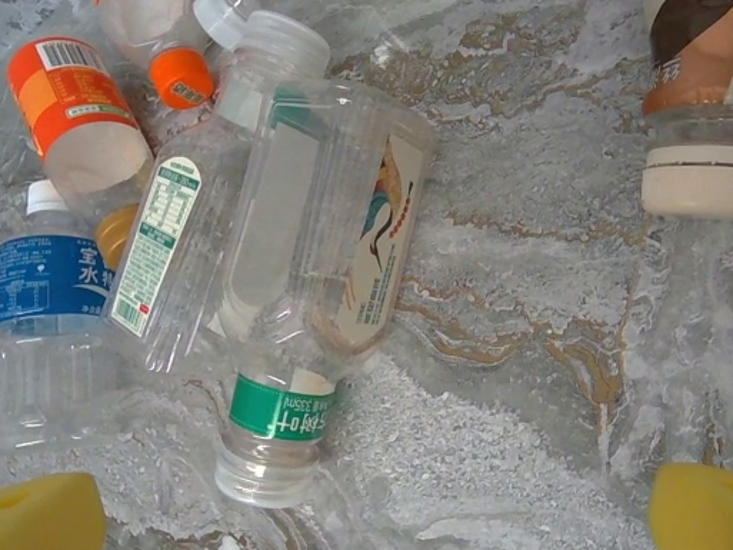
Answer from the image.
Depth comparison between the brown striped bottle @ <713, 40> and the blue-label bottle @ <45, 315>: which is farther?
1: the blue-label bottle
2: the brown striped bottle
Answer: 1
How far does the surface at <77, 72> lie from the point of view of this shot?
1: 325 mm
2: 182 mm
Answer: 1
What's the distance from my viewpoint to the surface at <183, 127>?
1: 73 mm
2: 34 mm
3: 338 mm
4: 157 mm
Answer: 3
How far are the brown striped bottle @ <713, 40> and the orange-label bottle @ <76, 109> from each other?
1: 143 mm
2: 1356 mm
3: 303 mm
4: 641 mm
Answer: 3
